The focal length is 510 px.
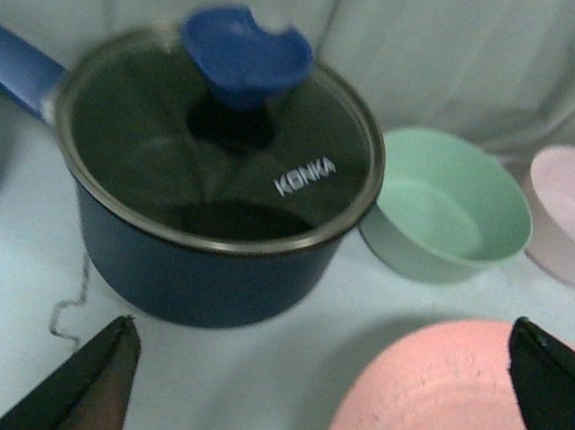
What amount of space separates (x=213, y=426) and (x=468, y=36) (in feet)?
0.920

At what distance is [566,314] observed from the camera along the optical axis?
14.48 inches

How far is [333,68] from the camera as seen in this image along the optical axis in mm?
343

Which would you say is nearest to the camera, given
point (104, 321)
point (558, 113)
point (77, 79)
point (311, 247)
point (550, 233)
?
point (311, 247)

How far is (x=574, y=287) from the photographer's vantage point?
15.20 inches

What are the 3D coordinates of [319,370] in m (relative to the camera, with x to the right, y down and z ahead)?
(0.018, 0.087, 0.286)

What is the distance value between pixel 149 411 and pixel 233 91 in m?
0.161

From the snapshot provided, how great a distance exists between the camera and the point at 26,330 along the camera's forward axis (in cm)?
26.0

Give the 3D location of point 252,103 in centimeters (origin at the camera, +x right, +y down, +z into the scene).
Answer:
(-1.7, -5.3, 24.1)

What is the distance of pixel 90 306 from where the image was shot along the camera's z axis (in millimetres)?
277

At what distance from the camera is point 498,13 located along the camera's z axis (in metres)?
0.320

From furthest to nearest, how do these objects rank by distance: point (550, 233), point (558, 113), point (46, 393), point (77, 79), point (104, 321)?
point (558, 113), point (550, 233), point (104, 321), point (77, 79), point (46, 393)

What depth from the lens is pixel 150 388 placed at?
258 mm

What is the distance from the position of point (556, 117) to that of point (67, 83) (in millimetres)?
352

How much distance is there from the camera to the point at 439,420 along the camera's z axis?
27.3cm

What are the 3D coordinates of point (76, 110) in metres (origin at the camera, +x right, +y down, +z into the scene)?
(-0.102, -0.050, 0.241)

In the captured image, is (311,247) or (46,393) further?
(311,247)

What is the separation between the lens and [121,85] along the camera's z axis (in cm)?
26.3

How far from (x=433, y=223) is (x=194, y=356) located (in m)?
0.205

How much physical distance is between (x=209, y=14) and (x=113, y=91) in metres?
0.065

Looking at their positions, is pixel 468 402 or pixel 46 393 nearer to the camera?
pixel 46 393

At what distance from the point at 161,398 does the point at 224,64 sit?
166 mm

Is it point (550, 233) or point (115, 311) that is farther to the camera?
point (550, 233)
